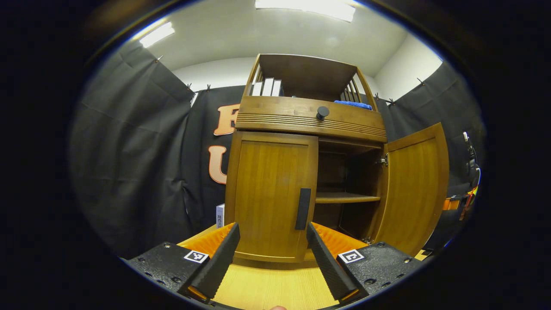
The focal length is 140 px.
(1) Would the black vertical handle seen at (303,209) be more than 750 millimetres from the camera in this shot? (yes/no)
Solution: No.
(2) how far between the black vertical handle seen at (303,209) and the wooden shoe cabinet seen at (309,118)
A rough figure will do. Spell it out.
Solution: Three hundred eighteen millimetres.
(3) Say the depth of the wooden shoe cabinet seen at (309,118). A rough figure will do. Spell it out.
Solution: Four hundred fifteen millimetres.
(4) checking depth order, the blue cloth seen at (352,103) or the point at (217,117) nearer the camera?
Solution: The blue cloth seen at (352,103).
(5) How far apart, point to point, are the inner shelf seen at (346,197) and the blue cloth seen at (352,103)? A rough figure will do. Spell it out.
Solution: Four hundred eight millimetres.
